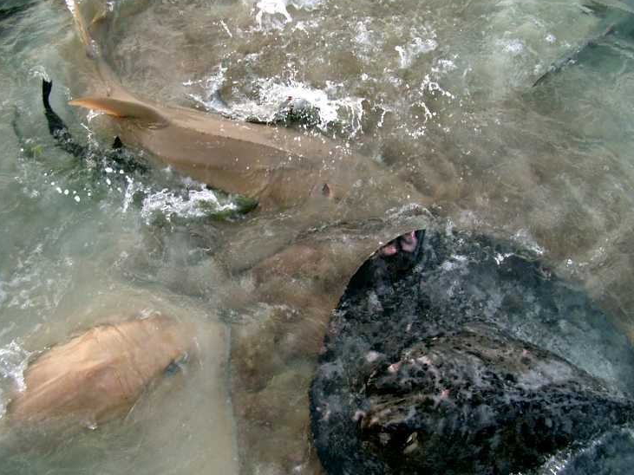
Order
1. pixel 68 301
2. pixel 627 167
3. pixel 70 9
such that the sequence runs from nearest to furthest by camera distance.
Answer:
1. pixel 68 301
2. pixel 627 167
3. pixel 70 9

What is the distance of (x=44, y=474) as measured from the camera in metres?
3.50

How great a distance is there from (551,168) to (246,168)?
8.71ft

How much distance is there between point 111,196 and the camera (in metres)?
4.83

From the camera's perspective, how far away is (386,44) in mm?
5804

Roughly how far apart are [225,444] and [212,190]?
211 cm

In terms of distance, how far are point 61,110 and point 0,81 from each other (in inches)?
28.8

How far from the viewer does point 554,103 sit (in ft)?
18.1

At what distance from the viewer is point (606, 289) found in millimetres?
4374

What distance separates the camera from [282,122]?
517 centimetres

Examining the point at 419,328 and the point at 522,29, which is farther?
the point at 522,29

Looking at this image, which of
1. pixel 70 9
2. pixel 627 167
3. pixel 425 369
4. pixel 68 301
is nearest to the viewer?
pixel 425 369

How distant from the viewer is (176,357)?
3.83m

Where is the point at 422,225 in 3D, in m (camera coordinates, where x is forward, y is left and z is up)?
(4.64, -0.86, 0.09)

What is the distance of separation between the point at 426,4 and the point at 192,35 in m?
2.51

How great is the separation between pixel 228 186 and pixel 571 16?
434cm

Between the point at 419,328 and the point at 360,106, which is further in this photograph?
the point at 360,106

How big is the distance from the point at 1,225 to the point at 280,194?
7.32ft

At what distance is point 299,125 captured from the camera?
16.9ft

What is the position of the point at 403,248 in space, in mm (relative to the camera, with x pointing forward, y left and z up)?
(4182, -633, -81)

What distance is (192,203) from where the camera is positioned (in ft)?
15.7

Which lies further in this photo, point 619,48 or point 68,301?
point 619,48

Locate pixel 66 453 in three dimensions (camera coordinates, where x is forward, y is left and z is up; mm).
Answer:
(3536, 1566, -1352)
